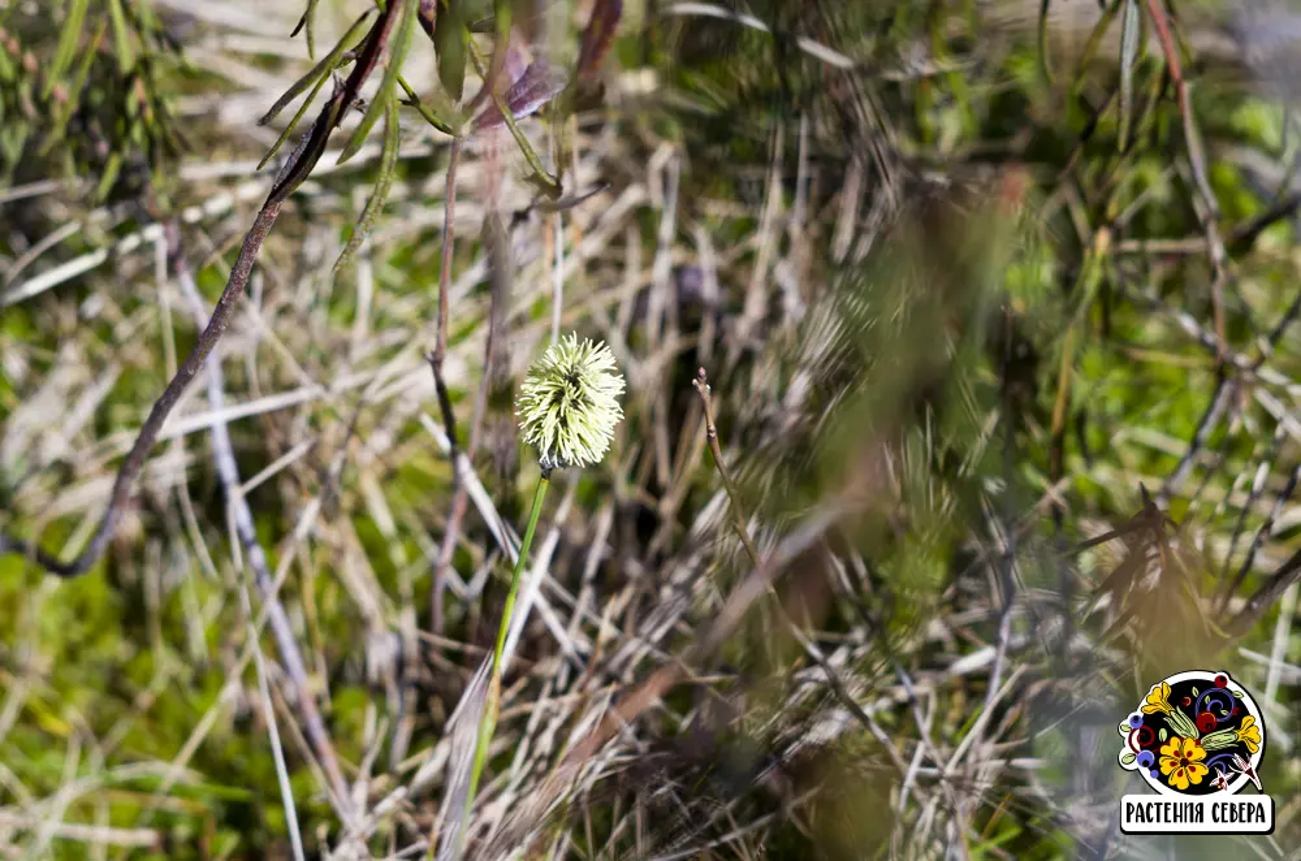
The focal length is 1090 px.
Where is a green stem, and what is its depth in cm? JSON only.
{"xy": [500, 647], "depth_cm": 14.7}
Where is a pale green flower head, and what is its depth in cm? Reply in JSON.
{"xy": [570, 403], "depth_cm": 14.0}
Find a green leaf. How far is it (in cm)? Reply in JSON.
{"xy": [379, 186], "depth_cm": 13.0}
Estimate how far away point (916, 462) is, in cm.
17.7
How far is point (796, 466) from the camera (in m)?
0.184
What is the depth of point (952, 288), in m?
0.192
